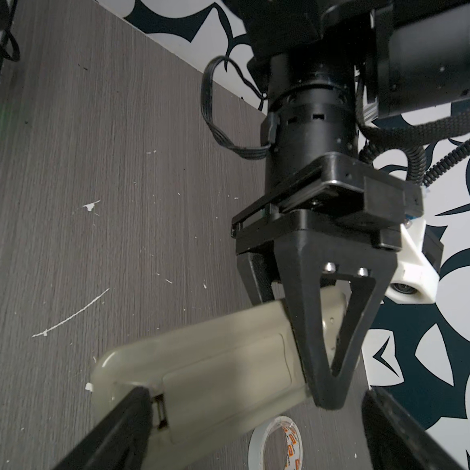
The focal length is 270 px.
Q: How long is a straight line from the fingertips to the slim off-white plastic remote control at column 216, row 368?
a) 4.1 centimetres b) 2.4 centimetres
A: b
